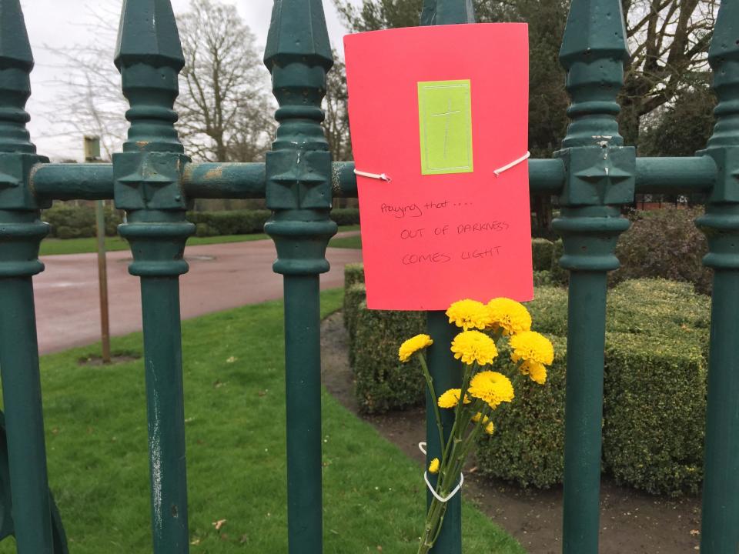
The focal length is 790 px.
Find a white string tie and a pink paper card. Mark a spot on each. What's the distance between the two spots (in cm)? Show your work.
White string tie: at (431, 488), depth ≈ 84.0 cm
Pink paper card: at (441, 164), depth ≈ 83.1 cm
Offset across the image ≈ 34.2 cm
Depth offset = 84.0 - 83.1 = 0.9 cm
Distance = √(offset across the image² + depth offset²) = √(34.2² + 0.9²) = 34.2 cm
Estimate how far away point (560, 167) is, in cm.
83.5
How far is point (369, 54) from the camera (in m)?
0.825
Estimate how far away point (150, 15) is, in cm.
82.0
